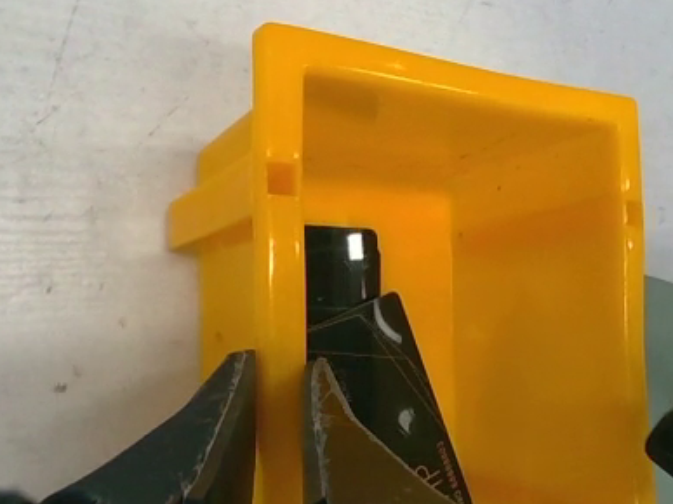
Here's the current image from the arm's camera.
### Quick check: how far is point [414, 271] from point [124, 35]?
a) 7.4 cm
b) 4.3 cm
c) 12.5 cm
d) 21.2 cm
c

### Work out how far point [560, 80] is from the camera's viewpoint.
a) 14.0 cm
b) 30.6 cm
b

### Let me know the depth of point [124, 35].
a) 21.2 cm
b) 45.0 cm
a

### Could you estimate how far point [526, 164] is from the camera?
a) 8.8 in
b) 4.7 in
a

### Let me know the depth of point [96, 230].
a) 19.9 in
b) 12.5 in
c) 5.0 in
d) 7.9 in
d

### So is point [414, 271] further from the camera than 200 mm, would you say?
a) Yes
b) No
a

